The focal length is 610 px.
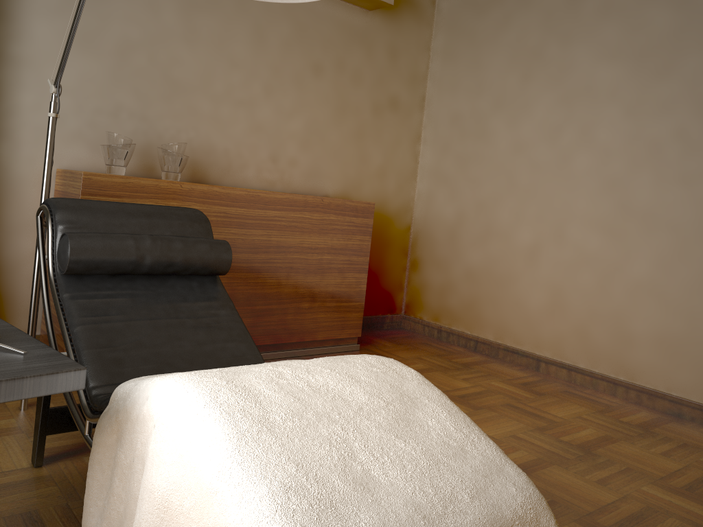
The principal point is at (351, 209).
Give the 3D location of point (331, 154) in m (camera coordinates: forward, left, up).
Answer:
(3.95, 0.13, 0.36)

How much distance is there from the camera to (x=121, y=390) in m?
1.39

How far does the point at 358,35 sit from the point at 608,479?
294 centimetres

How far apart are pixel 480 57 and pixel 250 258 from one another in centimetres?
213

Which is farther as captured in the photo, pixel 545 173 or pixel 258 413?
pixel 545 173

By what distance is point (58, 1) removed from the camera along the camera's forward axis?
9.35 feet

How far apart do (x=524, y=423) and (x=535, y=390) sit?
1.88 feet

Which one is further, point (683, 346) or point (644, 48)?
point (644, 48)

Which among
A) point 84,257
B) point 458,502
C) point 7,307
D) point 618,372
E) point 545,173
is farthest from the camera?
point 545,173

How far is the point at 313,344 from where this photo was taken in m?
3.45

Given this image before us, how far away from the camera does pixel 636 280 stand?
3204 mm

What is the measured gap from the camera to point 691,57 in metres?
3.07

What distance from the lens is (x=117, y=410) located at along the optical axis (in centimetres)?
134

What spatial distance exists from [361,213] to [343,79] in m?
0.97

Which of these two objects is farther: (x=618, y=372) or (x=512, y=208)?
(x=512, y=208)

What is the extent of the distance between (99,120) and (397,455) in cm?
247

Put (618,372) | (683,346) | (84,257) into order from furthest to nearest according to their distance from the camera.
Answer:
(618,372)
(683,346)
(84,257)

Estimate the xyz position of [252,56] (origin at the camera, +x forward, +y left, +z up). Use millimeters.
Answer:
(3525, 573, 886)

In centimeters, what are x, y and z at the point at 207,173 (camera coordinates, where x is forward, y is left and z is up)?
(340, 81, 20)

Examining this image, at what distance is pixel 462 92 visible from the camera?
4207 millimetres

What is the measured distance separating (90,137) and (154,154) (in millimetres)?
334

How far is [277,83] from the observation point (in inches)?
144

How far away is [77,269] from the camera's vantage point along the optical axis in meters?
1.86
